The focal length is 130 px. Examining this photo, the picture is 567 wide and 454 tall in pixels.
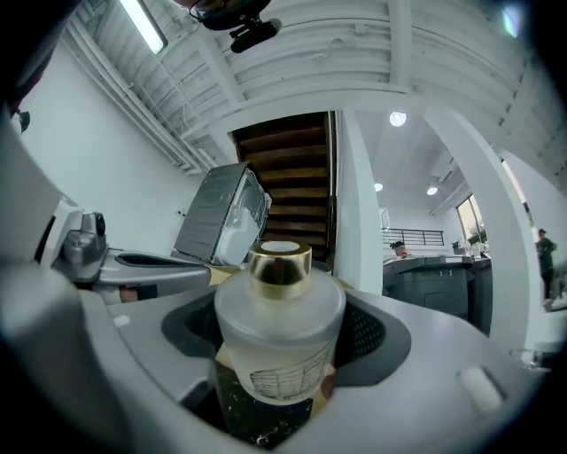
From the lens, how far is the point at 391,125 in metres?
2.521

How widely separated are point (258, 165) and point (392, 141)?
155.44 inches

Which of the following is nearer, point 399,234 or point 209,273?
point 209,273

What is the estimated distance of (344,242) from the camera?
3.604 ft

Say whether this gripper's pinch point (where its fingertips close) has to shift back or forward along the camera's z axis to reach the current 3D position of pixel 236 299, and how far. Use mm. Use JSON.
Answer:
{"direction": "back", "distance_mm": 35}

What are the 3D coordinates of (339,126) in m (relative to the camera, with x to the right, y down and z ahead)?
(0.643, -1.124, 1.318)

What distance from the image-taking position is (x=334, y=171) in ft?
5.313

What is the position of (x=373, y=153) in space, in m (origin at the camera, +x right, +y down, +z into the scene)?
(2.741, -2.112, 3.460)

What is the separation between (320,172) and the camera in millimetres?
1587

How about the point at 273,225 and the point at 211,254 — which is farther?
the point at 273,225

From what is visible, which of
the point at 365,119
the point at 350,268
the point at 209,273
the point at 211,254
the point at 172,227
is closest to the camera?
the point at 209,273

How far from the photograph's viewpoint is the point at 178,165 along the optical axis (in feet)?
6.406

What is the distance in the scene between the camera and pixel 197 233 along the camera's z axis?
34.04 inches

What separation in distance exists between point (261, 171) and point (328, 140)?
1.007 meters

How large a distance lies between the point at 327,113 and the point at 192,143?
6.315ft

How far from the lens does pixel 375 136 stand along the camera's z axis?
2.968m

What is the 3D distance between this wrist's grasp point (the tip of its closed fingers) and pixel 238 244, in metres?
0.876

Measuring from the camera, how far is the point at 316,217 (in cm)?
195.4

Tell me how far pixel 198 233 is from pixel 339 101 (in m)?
1.646

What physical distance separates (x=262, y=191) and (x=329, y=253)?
59.86 inches

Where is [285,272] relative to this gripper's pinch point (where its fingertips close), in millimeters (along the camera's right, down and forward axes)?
(7, -27, -40)

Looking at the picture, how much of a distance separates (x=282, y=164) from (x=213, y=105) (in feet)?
4.028

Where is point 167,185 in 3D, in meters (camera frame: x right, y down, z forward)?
(-2.070, -0.640, 1.887)

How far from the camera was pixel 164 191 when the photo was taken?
1.834m

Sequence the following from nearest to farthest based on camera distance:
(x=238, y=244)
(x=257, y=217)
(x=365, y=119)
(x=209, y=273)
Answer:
(x=209, y=273) < (x=238, y=244) < (x=257, y=217) < (x=365, y=119)

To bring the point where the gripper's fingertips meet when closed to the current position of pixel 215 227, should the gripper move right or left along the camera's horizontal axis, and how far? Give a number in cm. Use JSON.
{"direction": "left", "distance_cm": 45.5}

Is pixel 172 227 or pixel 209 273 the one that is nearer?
pixel 209 273
